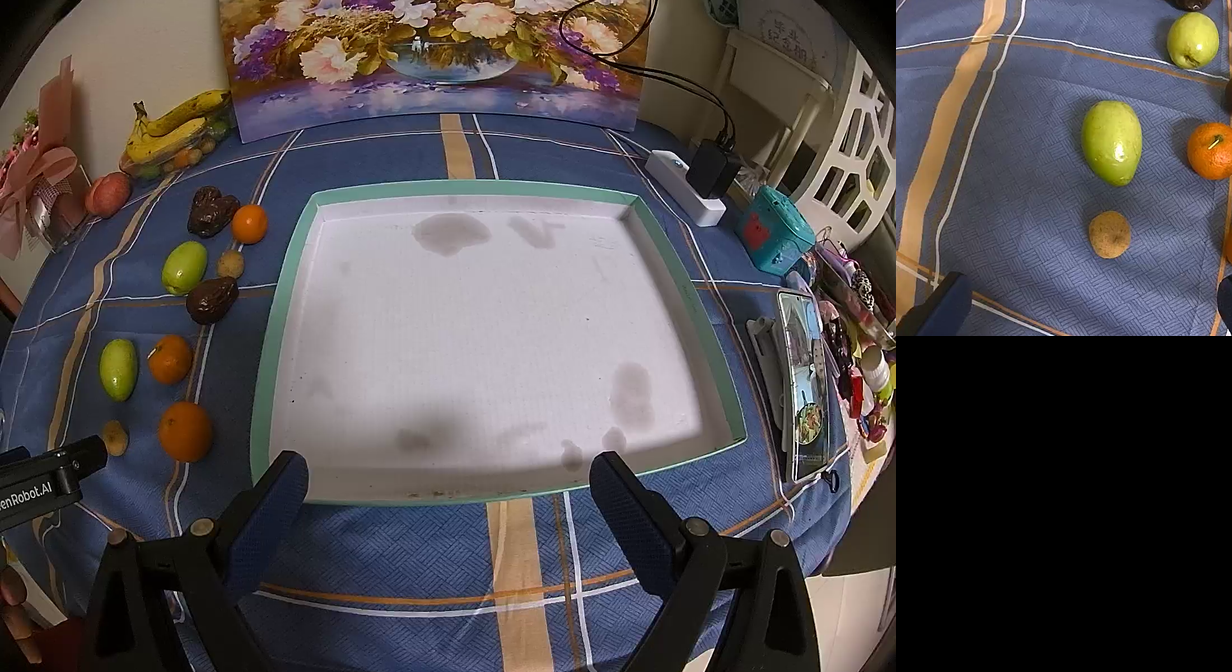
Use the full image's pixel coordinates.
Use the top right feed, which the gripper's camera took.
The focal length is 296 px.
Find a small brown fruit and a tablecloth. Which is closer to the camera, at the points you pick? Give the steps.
Small brown fruit: at (1109, 235), depth ~ 16.3 cm
Tablecloth: at (990, 118), depth ~ 21.4 cm
Compare the depths: 16.3 < 21.4
Answer: small brown fruit
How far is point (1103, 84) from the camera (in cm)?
21.0
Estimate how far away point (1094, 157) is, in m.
0.17
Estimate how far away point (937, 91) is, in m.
0.23
